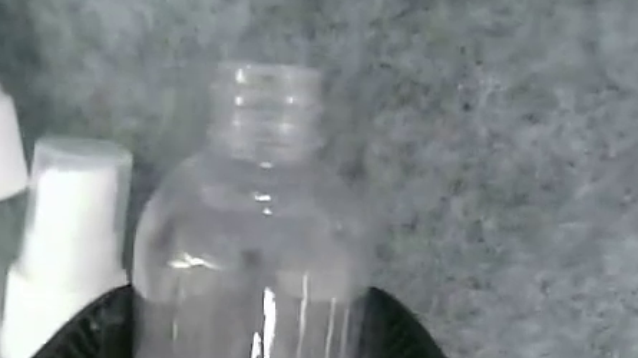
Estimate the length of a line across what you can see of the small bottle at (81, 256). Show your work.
Actual size ≈ 1.9 cm
Edges: (20, 250), (121, 261)
Size in the image = √((121 - 20)² + (261 - 250)²) = 102 px
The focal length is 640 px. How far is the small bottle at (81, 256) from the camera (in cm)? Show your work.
Depth = focal length × actual size / size in the image = 640 × 1.9 / 102 = 11.9 cm
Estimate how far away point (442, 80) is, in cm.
12.9
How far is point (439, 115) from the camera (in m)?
0.130
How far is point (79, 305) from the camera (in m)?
0.123
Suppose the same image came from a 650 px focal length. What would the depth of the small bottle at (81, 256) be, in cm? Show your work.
Depth = focal length × actual size / size in the image = 650 × 1.9 / 102 = 12.1 cm
